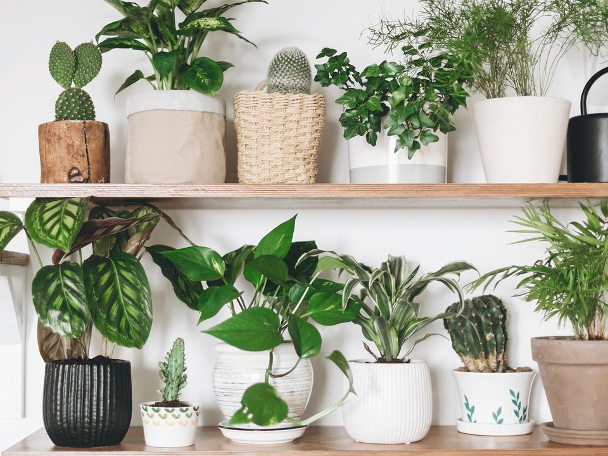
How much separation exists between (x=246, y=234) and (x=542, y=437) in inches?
25.7

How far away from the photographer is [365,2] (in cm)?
142

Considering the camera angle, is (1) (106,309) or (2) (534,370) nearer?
(1) (106,309)

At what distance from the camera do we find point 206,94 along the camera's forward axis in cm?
121

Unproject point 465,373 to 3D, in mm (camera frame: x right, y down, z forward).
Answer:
(284, 257, 1236)

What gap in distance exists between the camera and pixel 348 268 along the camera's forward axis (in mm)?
1176

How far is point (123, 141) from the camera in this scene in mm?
1373

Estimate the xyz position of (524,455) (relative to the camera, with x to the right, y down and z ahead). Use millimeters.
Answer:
(347, 357, 1108)

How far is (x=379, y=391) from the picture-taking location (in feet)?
3.78

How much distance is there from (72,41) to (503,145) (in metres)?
0.86

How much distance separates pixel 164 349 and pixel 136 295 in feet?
0.96

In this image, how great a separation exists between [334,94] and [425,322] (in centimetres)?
49

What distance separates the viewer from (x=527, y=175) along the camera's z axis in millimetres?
1194

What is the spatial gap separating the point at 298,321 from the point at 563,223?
61cm

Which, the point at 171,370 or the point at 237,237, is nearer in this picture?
the point at 171,370

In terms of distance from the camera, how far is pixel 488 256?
139 cm

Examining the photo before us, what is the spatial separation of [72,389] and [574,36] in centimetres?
112

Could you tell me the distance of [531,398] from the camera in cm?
136

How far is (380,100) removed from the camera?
1.18 metres

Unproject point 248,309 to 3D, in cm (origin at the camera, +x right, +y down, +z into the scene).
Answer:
(-9, 13, 110)
